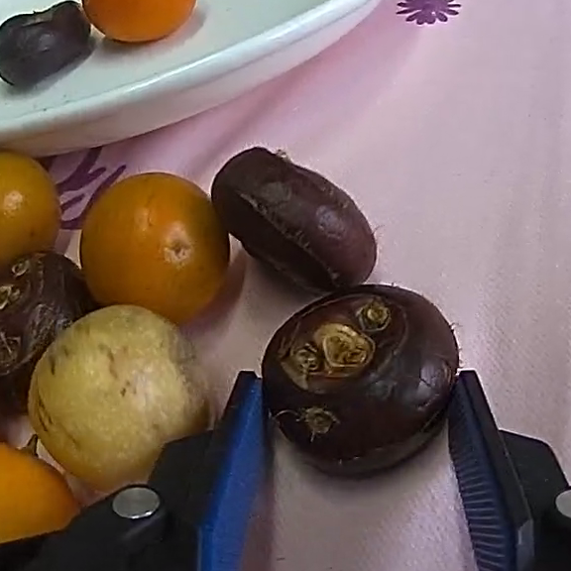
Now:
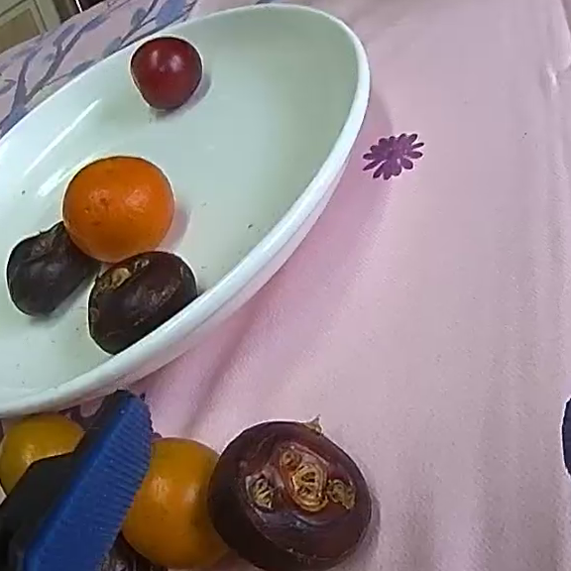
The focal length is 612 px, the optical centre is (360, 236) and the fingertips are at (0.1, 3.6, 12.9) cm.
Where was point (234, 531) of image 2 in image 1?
[220, 264]
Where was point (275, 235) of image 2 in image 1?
[307, 17]
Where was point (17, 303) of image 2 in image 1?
out of view
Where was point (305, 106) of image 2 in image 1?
out of view
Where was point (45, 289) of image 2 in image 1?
[36, 53]
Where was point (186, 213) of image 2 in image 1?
[205, 15]
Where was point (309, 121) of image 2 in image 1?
out of view
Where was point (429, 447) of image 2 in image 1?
[440, 246]
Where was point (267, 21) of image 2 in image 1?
out of view
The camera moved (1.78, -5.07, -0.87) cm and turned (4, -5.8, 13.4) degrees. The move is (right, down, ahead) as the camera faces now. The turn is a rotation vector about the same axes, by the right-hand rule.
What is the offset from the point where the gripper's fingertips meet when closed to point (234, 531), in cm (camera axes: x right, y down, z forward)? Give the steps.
Same point in image 1: (220, 264)
Lens distortion: too large to triangulate
Depth by eye ~ 13.1 cm
Right of the camera ~ -3.0 cm
Down from the camera ~ 7.0 cm
From the fingertips = (right, down, depth) - fingertips = (-3.0, 7.0, 13.1) - (0.1, 3.6, 12.9) = (-3.1, 3.4, 0.2) cm
Is that point where the fingertips would close? no
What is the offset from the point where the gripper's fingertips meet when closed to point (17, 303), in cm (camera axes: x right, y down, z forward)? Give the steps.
Same point in image 1: out of view, so can't triangulate
Depth by eye ~ 23.8 cm
Right of the camera ~ -15.1 cm
Down from the camera ~ 3.0 cm
From the fingertips = (right, down, depth) - fingertips = (-15.1, 3.0, 23.8) - (0.1, 3.6, 12.9) = (-15.2, -0.6, 10.9) cm
Is that point where the fingertips would close? no
